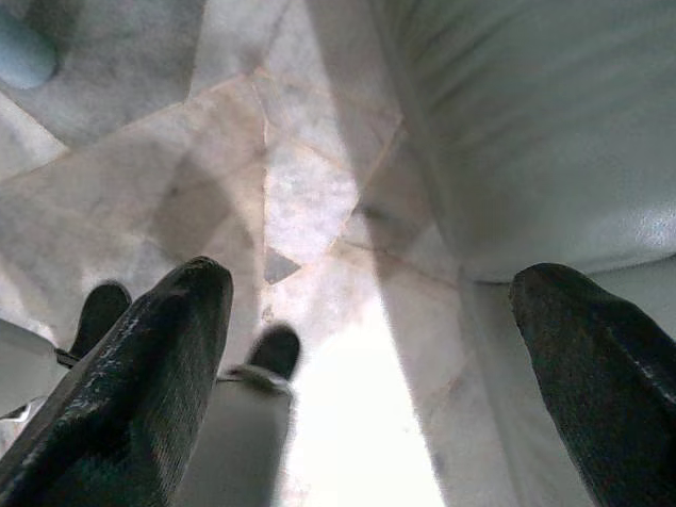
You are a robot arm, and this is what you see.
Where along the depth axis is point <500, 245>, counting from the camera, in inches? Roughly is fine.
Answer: 11in
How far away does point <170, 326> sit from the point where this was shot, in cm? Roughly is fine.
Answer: 7cm
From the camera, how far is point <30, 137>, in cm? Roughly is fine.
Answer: 65cm
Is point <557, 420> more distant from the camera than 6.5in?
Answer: no
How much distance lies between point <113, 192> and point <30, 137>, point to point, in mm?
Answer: 152mm
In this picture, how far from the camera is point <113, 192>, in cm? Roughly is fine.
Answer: 65cm
